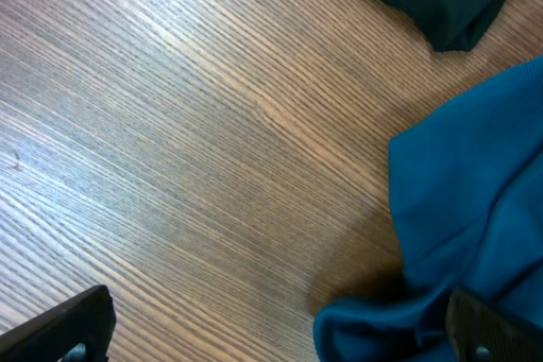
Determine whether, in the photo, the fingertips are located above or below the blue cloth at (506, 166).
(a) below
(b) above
a
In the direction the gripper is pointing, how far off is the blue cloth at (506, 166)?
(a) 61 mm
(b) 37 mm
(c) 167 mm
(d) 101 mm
d
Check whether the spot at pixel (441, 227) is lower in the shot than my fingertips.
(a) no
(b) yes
a
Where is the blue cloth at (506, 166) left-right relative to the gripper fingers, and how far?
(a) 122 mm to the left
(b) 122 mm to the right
b
